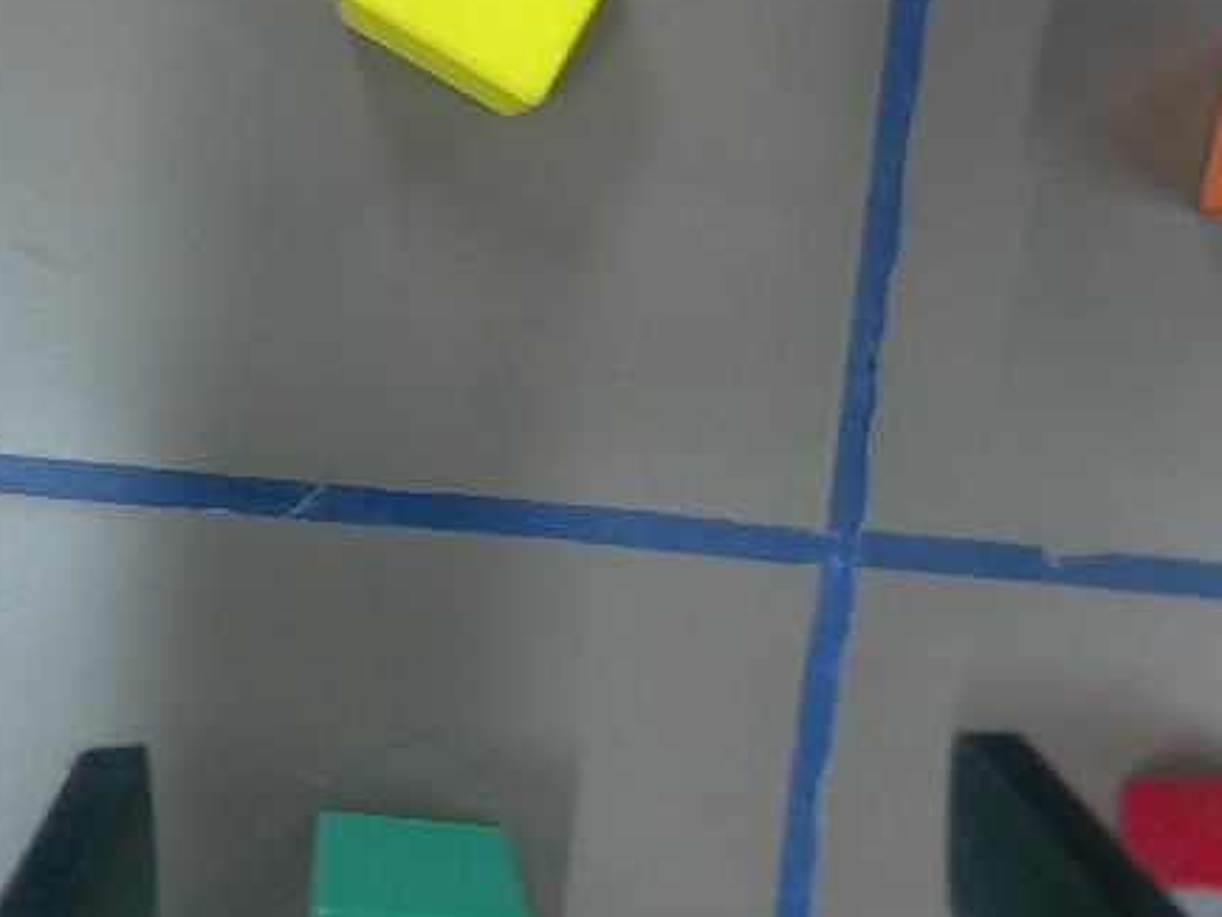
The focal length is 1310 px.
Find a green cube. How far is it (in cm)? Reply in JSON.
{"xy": [416, 895], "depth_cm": 30.0}
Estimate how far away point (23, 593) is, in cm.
32.8
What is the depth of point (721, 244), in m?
0.331
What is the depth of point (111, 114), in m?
0.319
